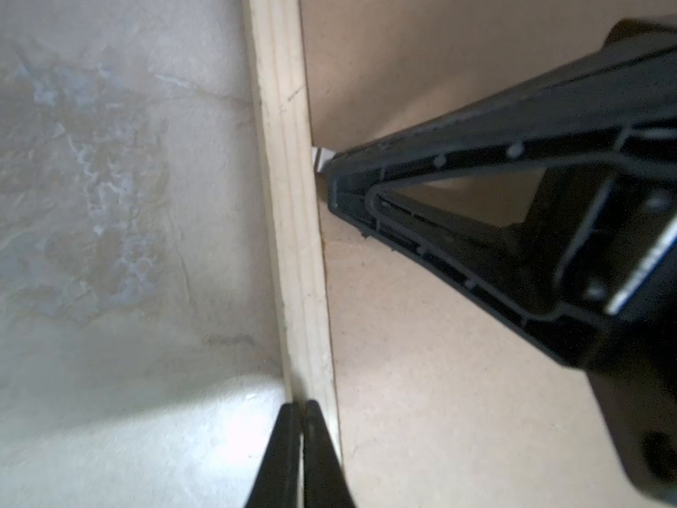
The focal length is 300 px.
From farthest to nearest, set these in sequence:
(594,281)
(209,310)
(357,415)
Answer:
(357,415) > (209,310) > (594,281)

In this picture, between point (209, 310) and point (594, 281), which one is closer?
point (594, 281)

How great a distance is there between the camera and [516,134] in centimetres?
7.0

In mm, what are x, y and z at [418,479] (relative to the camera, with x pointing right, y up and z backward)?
(34, -92, -139)

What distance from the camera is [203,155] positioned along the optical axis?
97mm

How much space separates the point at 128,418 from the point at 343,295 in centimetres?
8.7

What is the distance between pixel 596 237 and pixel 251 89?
10.3cm

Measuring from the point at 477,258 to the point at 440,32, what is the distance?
0.280 ft

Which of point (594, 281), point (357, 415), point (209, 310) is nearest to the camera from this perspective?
point (594, 281)

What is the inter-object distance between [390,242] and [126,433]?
11.0 centimetres

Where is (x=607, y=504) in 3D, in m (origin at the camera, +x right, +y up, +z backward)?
(0.137, -0.121, -0.178)

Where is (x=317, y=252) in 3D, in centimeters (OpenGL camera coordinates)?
(-0.8, 0.1, -9.9)

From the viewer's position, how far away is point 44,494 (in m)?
0.09

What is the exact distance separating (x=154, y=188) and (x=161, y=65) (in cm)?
3.8

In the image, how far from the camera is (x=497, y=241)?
0.332ft

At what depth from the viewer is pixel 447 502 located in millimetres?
145

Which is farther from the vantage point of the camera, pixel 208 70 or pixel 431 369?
pixel 431 369

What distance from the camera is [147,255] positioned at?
9.4 cm

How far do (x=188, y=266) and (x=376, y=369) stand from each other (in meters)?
0.08

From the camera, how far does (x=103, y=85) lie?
0.09 meters

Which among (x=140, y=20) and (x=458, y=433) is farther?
(x=458, y=433)

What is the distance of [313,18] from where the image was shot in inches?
4.09

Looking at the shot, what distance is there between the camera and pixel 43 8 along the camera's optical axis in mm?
78
